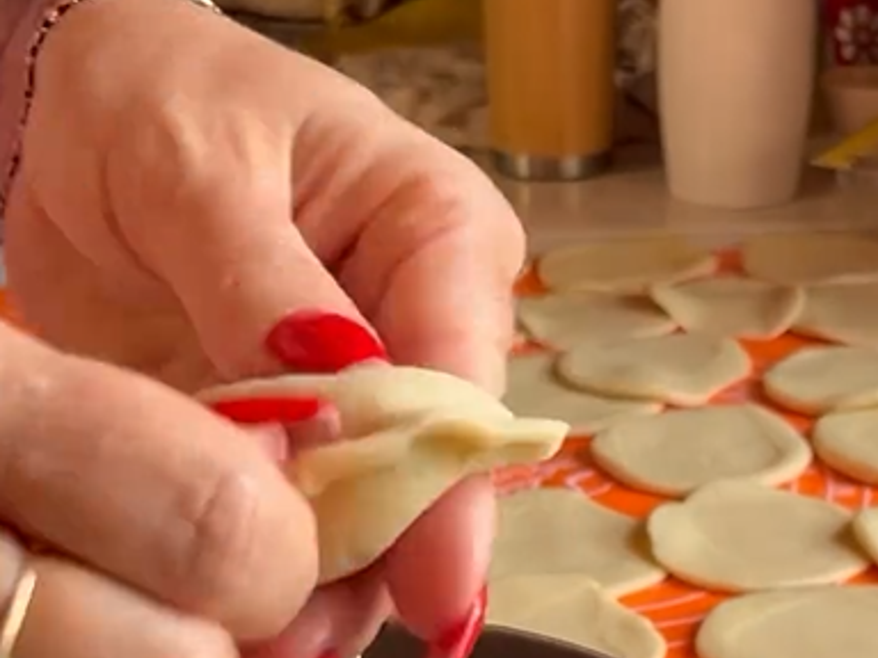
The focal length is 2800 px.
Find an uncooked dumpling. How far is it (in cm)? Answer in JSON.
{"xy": [396, 451], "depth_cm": 64.1}
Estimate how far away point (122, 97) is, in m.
0.728
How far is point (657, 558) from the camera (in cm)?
94.7
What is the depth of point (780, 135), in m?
1.312
